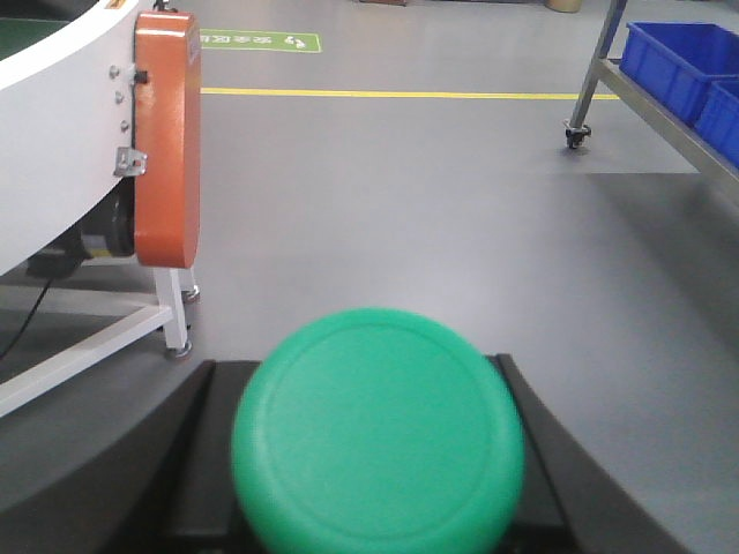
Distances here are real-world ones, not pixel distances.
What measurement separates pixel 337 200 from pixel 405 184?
0.28 metres

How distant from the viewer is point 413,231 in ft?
6.05

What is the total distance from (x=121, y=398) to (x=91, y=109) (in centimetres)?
72.6

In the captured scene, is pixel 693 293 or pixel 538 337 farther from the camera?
pixel 693 293

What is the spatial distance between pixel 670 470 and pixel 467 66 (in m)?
2.25

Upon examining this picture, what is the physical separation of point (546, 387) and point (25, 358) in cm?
123.2

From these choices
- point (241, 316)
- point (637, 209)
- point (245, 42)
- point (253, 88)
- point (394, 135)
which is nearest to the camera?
point (241, 316)

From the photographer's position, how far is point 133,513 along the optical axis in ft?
0.23

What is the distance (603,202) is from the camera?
2059 millimetres

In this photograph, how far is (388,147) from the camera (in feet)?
7.43

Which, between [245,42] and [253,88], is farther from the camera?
[245,42]

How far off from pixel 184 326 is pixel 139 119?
1.911 feet

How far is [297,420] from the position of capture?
0.08 meters

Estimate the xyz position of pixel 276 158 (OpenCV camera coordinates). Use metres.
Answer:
(-0.290, -0.352, 2.132)

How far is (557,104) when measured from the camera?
8.830 ft

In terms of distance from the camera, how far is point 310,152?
7.153 feet

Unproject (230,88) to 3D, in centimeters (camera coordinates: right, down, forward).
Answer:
(-55.6, -74.0, 257.3)

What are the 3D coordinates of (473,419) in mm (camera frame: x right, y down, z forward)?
(17, 23, 80)

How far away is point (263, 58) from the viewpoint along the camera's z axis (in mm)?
2864

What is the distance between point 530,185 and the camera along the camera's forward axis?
211.5 centimetres

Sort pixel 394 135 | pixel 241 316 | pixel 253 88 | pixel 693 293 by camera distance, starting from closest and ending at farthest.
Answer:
pixel 241 316 → pixel 693 293 → pixel 394 135 → pixel 253 88

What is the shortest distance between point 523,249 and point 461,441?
1816 mm

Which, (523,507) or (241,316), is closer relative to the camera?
(523,507)
